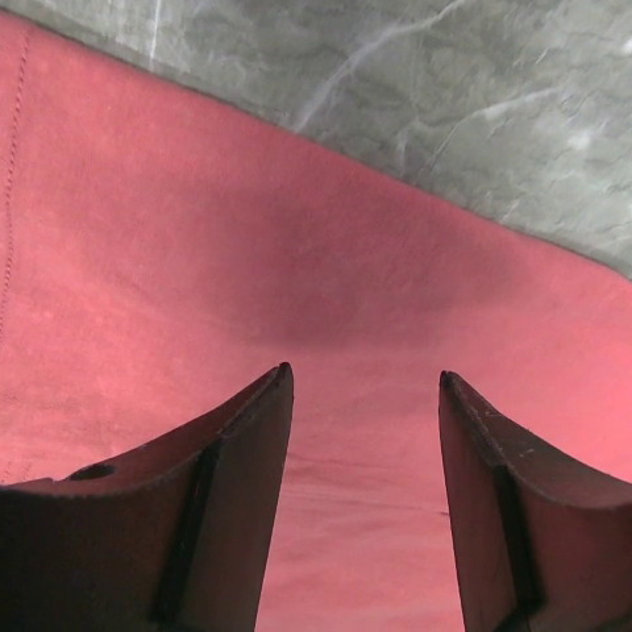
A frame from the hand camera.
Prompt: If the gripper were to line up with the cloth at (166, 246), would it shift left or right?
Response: I'd say left.

